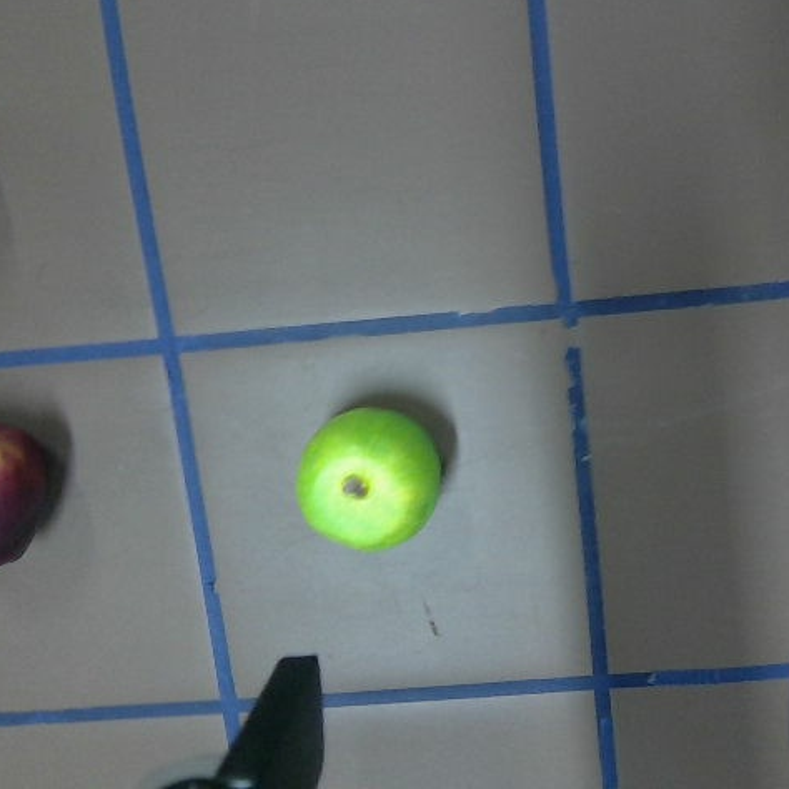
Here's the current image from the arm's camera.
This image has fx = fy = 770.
(1) My fingers vs the apple at <367, 481>: how far apart, left to right? Measure in mm. Tell me briefly.
Solution: Probably 80 mm left.
(2) How far ahead of the fingertips is the apple at <367, 481>, measured along the gripper's pointing direction? Measure in mm. Tell me briefly.
Solution: 243 mm or so.
